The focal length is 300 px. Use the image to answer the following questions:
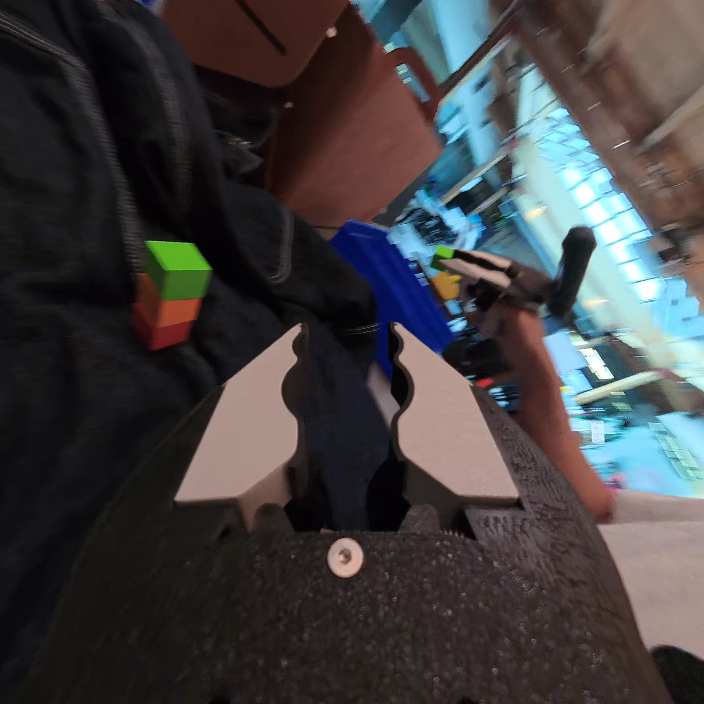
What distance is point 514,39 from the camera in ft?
13.491

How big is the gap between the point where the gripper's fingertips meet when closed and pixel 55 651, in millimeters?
131

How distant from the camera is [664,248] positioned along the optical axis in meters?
3.433

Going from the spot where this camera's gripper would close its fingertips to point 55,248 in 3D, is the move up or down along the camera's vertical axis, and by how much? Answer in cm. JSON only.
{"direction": "up", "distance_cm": 4.8}

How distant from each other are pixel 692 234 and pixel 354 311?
18.012 ft

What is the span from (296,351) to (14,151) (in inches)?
8.91

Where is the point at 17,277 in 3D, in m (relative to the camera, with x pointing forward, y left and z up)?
(0.163, 0.184, 0.041)

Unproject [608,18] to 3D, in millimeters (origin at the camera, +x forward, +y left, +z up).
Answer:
(2938, -2548, 3318)

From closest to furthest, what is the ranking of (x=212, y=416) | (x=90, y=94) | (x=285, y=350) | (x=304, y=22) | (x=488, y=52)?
(x=212, y=416), (x=285, y=350), (x=90, y=94), (x=304, y=22), (x=488, y=52)

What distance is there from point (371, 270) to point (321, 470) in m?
0.348

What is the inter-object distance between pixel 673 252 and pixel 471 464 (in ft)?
16.901

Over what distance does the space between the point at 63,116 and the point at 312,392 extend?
267mm

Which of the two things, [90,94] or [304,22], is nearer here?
[90,94]

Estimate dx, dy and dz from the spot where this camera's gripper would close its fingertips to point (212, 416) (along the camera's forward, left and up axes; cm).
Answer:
(-7.1, 3.9, -3.2)

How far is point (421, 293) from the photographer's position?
664 mm

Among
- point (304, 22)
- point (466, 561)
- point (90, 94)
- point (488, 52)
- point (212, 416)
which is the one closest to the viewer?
point (466, 561)

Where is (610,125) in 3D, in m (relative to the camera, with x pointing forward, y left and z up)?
(3.830, -3.349, 2.936)

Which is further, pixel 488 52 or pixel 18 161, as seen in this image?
pixel 488 52

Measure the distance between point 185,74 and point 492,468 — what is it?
34.1 cm

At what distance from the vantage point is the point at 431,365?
0.337 ft

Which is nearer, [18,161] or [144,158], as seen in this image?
[18,161]

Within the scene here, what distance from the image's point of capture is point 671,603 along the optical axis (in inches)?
9.26

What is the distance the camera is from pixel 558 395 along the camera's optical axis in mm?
406

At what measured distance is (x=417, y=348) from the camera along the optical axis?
113 millimetres

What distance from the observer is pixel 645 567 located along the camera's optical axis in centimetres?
26.6

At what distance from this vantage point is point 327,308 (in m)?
0.375

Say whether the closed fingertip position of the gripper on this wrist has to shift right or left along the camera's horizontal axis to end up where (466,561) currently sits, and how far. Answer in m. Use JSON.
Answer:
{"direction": "right", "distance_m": 0.019}
